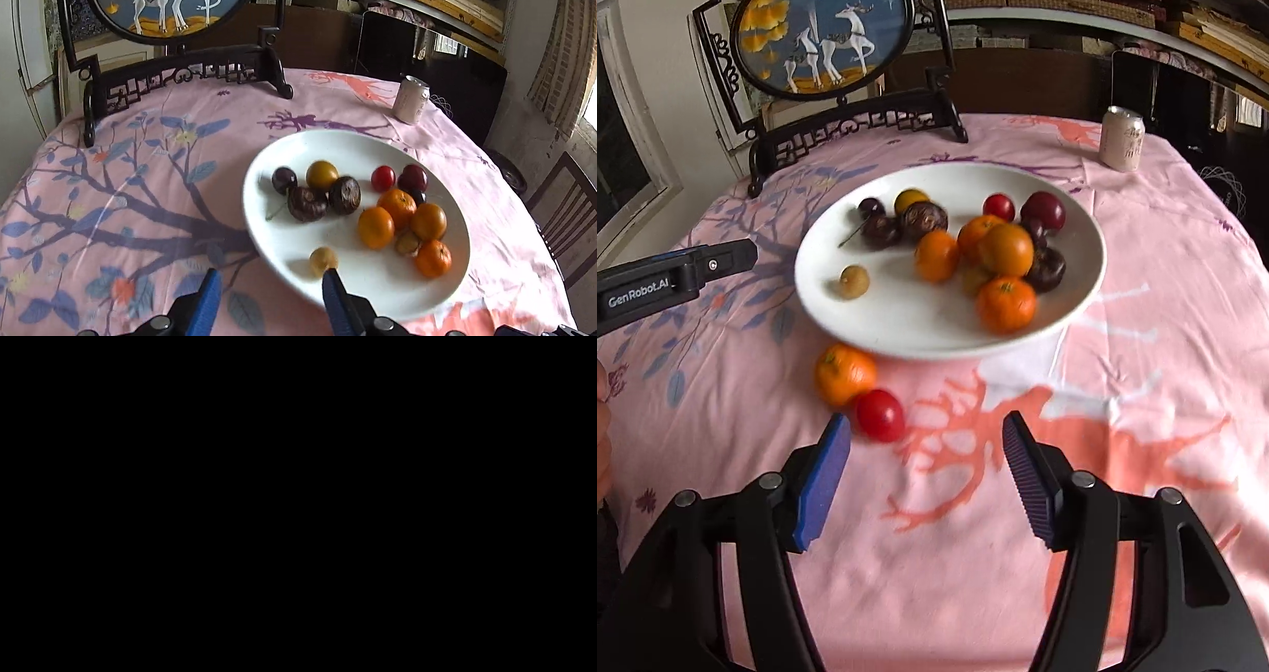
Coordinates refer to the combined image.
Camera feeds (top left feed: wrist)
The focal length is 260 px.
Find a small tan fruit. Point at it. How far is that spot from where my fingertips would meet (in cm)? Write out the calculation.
Where the fingertips would meet: pixel (270, 275), depth ~ 13.1 cm
Small tan fruit: pixel (323, 262), depth ~ 21.0 cm
Forward = object depth - fingertip depth = 21.0 - 13.1 = 7.9 cm
Right of the fingertips ~ 4.4 cm
Down from the fingertips ~ 1.0 cm
Total distance = sqrt(forward**2 + right**2 + down**2) = sqrt(7.9**2 + 4.4**2 + 1.0**2) = 9.1 cm
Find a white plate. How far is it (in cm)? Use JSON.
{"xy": [376, 286], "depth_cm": 21.5}
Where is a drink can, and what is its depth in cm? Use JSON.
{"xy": [411, 100], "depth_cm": 42.3}
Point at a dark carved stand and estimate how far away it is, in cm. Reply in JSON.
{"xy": [185, 70], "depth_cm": 42.1}
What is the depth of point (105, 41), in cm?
85.7
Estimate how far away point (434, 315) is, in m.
0.20
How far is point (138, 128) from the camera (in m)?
0.37
